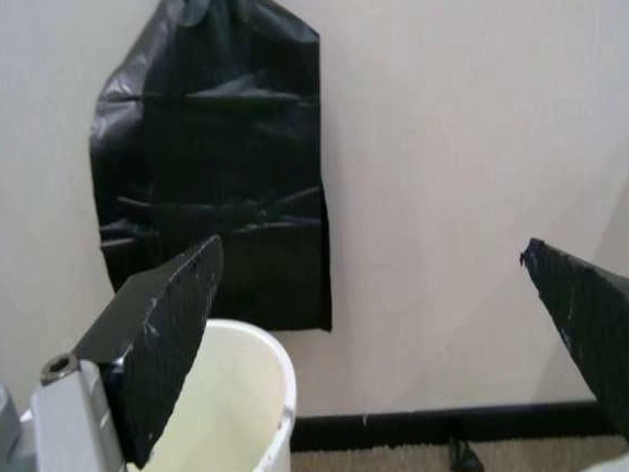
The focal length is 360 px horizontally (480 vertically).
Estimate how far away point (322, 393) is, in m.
0.61
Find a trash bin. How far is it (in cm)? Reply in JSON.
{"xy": [229, 427], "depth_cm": 44.4}
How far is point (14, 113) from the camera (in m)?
0.53
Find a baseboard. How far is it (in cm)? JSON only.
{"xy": [556, 419], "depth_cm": 61.2}
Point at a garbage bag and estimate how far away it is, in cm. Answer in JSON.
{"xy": [204, 142], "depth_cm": 44.3}
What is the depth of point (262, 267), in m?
0.48
